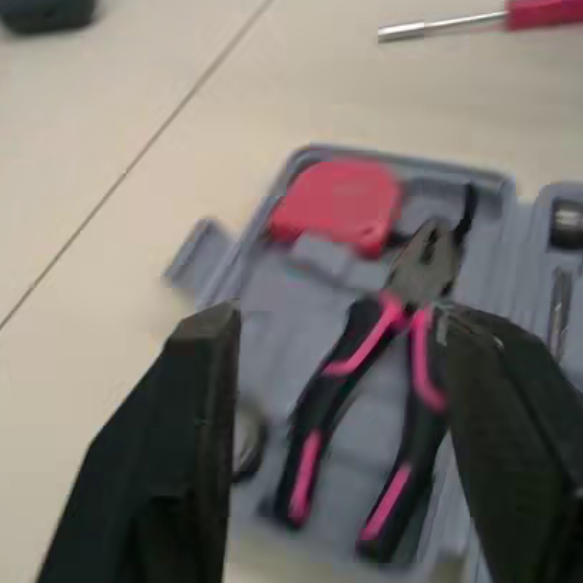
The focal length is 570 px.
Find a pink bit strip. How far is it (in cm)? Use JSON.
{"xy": [403, 476], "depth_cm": 19.5}
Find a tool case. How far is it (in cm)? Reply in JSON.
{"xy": [294, 290], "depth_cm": 26.4}
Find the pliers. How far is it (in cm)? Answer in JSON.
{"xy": [424, 268], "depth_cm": 25.5}
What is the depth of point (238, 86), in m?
0.406
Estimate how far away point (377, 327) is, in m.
0.234
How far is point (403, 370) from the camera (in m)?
0.231
